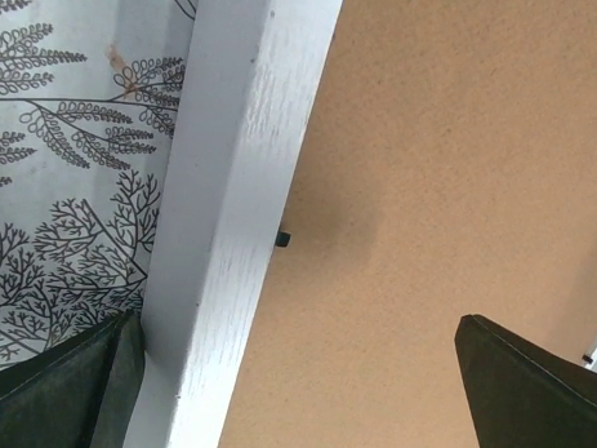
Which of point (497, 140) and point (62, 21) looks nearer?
point (62, 21)

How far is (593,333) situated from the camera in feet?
1.169

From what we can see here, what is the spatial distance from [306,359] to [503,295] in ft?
0.369

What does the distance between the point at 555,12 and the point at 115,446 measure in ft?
0.572

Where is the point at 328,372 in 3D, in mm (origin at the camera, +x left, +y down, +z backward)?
(-10, 51, -188)

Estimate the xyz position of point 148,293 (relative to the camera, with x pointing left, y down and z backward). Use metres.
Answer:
(0.039, 0.018, -0.145)

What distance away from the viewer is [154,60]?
0.401 feet

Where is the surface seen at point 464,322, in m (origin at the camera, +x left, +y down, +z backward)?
(-0.044, 0.026, -0.144)

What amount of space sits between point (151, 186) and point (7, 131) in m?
0.035

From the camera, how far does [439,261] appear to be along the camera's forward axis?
7.78 inches

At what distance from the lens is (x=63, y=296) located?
0.135 meters

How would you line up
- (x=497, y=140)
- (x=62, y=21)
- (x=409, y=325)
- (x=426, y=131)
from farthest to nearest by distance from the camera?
(x=409, y=325), (x=497, y=140), (x=426, y=131), (x=62, y=21)

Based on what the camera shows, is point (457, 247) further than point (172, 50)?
Yes

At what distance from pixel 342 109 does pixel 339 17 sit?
2.2cm

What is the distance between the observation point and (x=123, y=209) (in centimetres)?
13.4

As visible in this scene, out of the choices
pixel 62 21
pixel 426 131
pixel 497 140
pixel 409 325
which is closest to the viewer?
pixel 62 21

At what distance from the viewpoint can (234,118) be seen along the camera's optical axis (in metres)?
0.113

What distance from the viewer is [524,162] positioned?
20.0 centimetres

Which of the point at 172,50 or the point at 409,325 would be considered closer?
the point at 172,50

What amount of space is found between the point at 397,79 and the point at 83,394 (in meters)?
0.105

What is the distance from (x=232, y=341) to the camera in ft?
0.460

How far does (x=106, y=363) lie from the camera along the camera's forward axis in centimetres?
12.2

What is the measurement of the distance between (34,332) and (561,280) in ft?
0.798
